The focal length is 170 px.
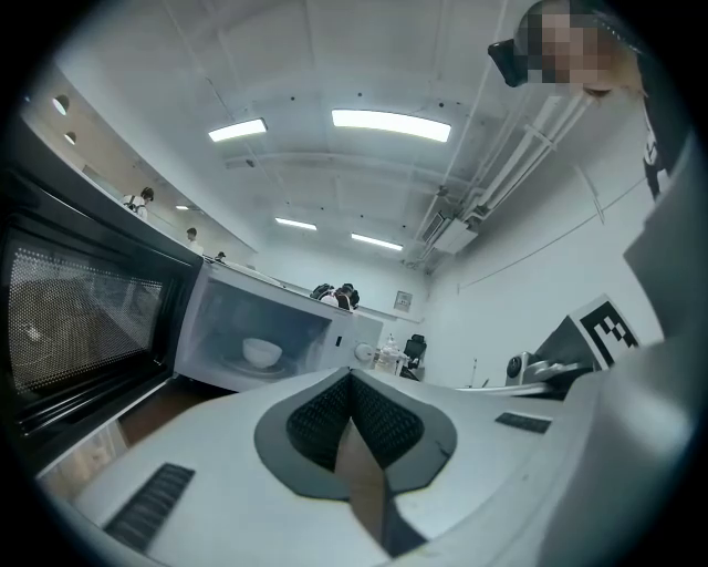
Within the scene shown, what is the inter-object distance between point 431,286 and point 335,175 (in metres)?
3.494

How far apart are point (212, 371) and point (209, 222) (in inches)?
183.41

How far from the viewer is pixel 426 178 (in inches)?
87.72

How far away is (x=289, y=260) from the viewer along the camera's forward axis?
186.98 inches

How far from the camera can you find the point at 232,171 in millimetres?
2952

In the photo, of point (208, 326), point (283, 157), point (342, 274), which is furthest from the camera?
point (342, 274)

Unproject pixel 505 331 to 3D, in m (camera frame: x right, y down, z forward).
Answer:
(1.737, 0.543, 1.505)

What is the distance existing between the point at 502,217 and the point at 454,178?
0.918 meters

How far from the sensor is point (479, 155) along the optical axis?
1564 millimetres

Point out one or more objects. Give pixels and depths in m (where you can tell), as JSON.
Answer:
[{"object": "door", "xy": [79, 322]}, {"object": "bowl", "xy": [262, 352], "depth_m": 0.325}]

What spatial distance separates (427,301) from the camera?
166.64 inches

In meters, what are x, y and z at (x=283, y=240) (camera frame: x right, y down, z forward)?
(-2.213, -1.377, 4.933)

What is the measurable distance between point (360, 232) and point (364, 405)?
440.0cm

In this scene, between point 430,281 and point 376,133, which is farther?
point 430,281

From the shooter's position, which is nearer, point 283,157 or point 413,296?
point 283,157

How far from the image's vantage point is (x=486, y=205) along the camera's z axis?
1.693 metres

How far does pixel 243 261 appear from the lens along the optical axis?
480.3 centimetres

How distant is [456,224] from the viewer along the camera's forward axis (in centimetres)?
227.0
